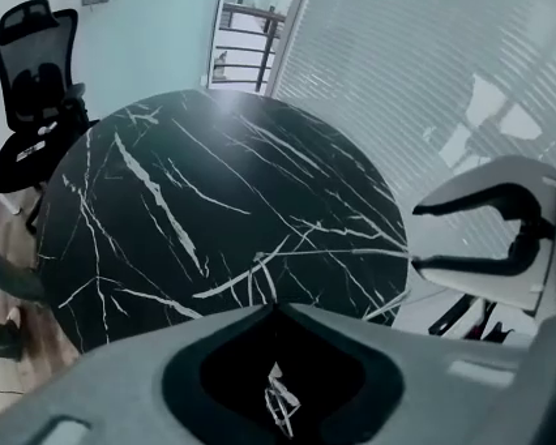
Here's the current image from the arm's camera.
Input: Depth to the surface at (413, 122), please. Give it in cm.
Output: That's 46.3 cm.
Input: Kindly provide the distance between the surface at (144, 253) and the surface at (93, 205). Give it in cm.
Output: About 13.7 cm apart.
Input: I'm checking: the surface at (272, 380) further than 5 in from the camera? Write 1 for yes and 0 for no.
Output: 1
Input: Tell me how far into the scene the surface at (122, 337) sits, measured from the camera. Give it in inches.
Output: The surface at (122, 337) sits about 7.4 in away.
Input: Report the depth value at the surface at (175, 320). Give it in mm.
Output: About 222 mm.
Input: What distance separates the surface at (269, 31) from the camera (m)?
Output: Its depth is about 1.531 m.
